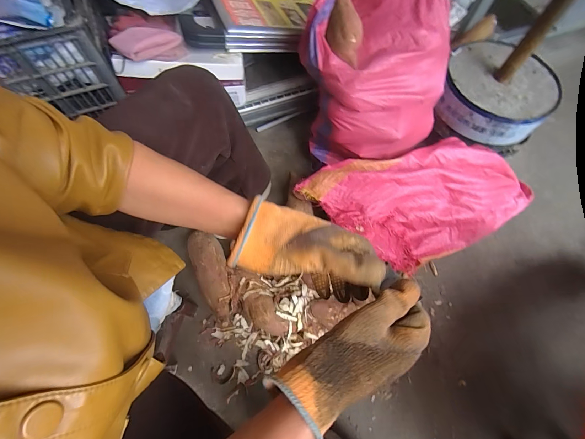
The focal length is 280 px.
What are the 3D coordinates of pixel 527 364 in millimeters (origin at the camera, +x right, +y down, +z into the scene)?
(603, 372, 724)

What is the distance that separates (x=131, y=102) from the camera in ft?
1.286

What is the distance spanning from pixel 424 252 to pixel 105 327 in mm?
834

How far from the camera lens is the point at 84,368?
168mm

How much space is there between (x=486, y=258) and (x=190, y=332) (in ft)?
3.014

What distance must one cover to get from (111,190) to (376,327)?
30.3 centimetres

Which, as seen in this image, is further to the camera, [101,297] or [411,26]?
[411,26]

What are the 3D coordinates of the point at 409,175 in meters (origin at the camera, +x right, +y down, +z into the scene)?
(0.312, -0.117, 0.751)

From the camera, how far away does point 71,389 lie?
6.41 inches

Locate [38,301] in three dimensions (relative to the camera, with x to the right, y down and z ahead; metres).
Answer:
(-0.136, 0.044, 0.152)

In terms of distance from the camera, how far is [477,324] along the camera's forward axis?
798mm

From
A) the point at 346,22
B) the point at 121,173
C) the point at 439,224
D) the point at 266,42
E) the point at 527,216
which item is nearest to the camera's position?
the point at 121,173

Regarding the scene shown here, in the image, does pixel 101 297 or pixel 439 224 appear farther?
pixel 439 224

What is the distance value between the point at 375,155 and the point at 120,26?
2.369 ft

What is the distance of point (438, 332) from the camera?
2.548 ft

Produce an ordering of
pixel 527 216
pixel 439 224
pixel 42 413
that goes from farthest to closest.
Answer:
1. pixel 527 216
2. pixel 439 224
3. pixel 42 413

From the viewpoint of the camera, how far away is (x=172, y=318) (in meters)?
0.645

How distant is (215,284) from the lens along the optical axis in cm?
71.3

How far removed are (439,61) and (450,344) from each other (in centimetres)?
71.2

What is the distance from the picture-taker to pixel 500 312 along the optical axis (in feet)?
2.684

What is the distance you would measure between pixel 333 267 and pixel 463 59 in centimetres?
98.7

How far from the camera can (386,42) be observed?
2.030ft
